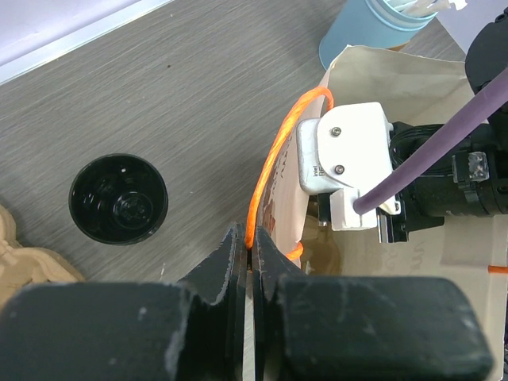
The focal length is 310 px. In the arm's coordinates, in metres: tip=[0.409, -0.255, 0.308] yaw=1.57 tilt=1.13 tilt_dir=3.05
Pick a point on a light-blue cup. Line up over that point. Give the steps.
Light-blue cup: pixel (369, 23)
Going straight down, the gripper lands at: (210, 256)
Gap right in the image ≈ 0.190 m
Gap up in the image ≈ 0.294 m
Image right, in the arm's axes = (cos(yaw), sin(yaw)) = (cos(1.57), sin(1.57)) = (0.001, 1.000)
Image up, in the arm's axes = (-sin(yaw), cos(yaw)) = (-1.000, 0.001)
Move = gap right × image right + gap up × image up = 0.190 × (0.001, 1.000) + 0.294 × (-1.000, 0.001) = (-0.294, 0.190) m
Goal = tip + move = (0.409, -0.255) + (-0.294, 0.190) = (0.115, -0.065) m
Length of the move = √((-0.294)² + 0.190²) = 0.350 m
Lined up to begin with (within 0.02 m)? 0.350 ≥ 0.02, so no
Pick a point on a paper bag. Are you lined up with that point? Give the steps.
Paper bag: pixel (418, 90)
Going straight down, the gripper lands at: (210, 256)
Gap right in the image ≈ 0.154 m
Gap up in the image ≈ 0.126 m
Image right, in the arm's axes = (cos(yaw), sin(yaw)) = (cos(1.57), sin(1.57)) = (0.001, 1.000)
Image up, in the arm's axes = (-sin(yaw), cos(yaw)) = (-1.000, 0.001)
Move = gap right × image right + gap up × image up = 0.154 × (0.001, 1.000) + 0.126 × (-1.000, 0.001) = (-0.126, 0.154) m
Goal = tip + move = (0.409, -0.255) + (-0.126, 0.154) = (0.283, -0.101) m
Length of the move = √((-0.126)² + 0.154²) = 0.199 m
Lined up (within 0.02 m)? 0.199 ≥ 0.02, so no
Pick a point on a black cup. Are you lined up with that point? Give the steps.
Black cup: pixel (119, 194)
Going straight down, the gripper lands at: (210, 256)
Gap right in the image ≈ -0.114 m
Gap up in the image ≈ 0.071 m
Image right, in the arm's axes = (cos(yaw), sin(yaw)) = (cos(1.57), sin(1.57)) = (0.001, 1.000)
Image up, in the arm's axes = (-sin(yaw), cos(yaw)) = (-1.000, 0.001)
Move = gap right × image right + gap up × image up = -0.114 × (0.001, 1.000) + 0.071 × (-1.000, 0.001) = (-0.071, -0.114) m
Goal = tip + move = (0.409, -0.255) + (-0.071, -0.114) = (0.338, -0.369) m
Length of the move = √((-0.071)² + (-0.114)²) = 0.134 m
Lined up (within 0.02 m)? 0.134 ≥ 0.02, so no
